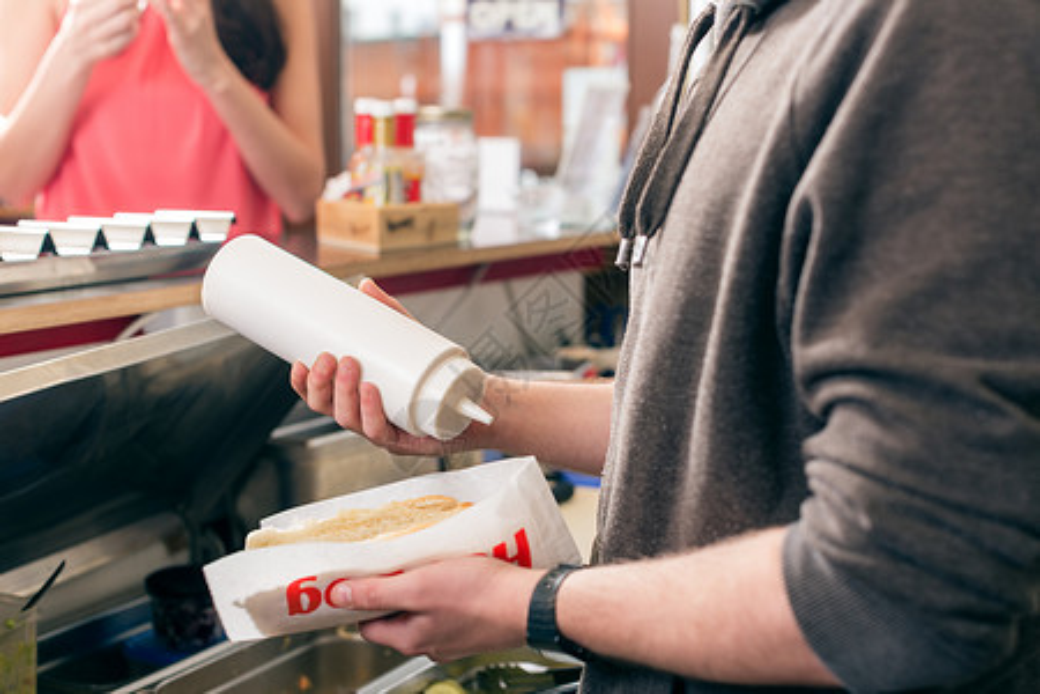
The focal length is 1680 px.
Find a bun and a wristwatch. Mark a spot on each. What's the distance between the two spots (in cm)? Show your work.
Bun: pixel (364, 523), depth: about 117.0 cm
Wristwatch: pixel (548, 616), depth: about 101.4 cm
Offset across the image: about 13.2 cm
Depth offset = 117.0 - 101.4 = 15.6 cm
Distance = sqrt(offset across the image^2 + depth offset^2) = sqrt(13.2^2 + 15.6^2) = 20.4 cm
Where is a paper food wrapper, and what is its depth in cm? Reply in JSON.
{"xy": [320, 565], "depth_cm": 108.9}
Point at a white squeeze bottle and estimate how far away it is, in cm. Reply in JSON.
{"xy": [345, 329], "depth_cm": 115.4}
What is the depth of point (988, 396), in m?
0.862
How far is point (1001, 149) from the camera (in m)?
0.864
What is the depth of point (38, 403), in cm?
121.2
